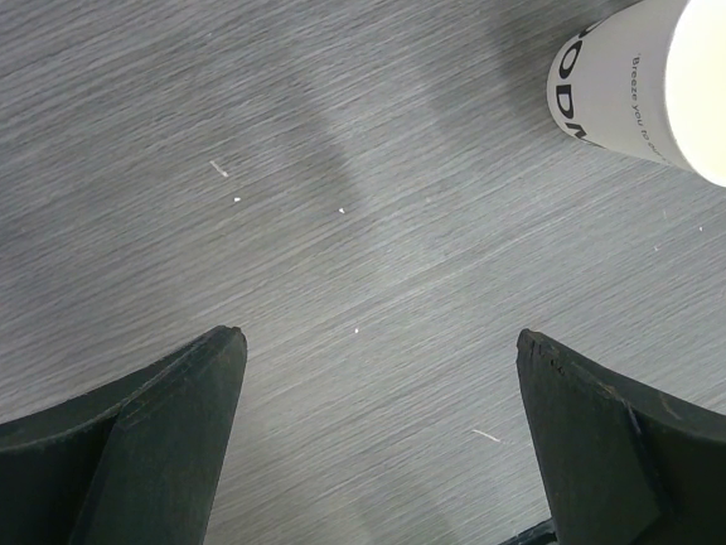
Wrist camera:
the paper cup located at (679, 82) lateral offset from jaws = right by 4.2 inches
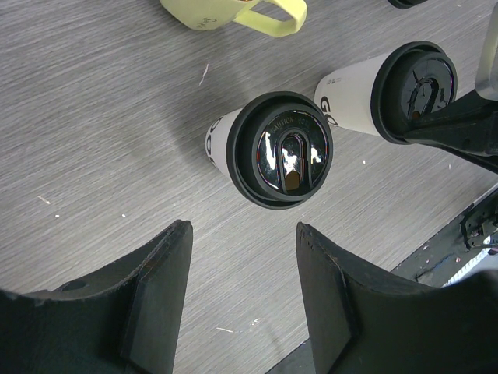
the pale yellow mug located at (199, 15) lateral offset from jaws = left by 1.3 inches
